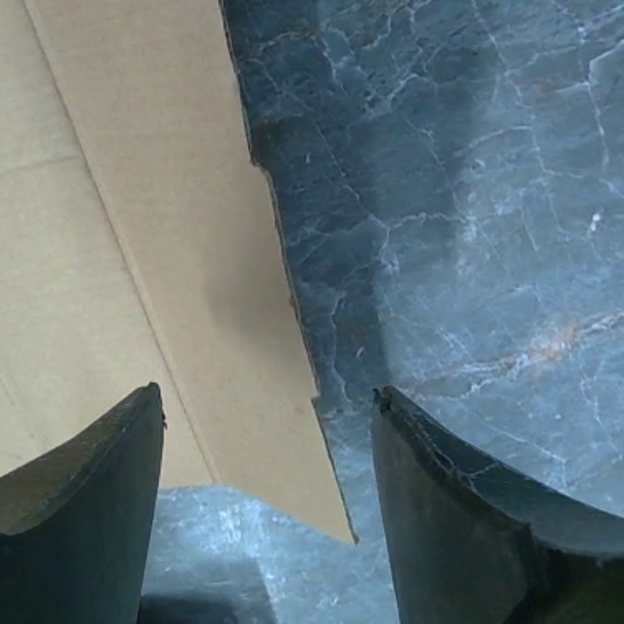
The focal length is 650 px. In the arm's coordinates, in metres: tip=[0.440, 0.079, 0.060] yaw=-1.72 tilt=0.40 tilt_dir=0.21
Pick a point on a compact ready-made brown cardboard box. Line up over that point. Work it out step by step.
Compact ready-made brown cardboard box: pixel (10, 224)
Spot straight below the gripper: (287, 313)
Offset right in the image ≈ -0.081 m
Offset up in the image ≈ 0.022 m
Image right, in the arm's axes = (cos(yaw), sin(yaw)) = (cos(-1.72), sin(-1.72)) = (-0.149, -0.989)
Image up, in the arm's axes = (-sin(yaw), cos(yaw)) = (0.989, -0.149)
Move = offset right * image right + offset up * image up = -0.081 * (-0.149, -0.989) + 0.022 * (0.989, -0.149) = (0.034, 0.077) m
Goal = tip + move = (0.440, 0.079) + (0.034, 0.077) = (0.474, 0.156) m
Distance to move = sqrt(0.034^2 + 0.077^2) = 0.084 m
Lined up before moving (within 0.02 m)? 0.084 >= 0.02, so no
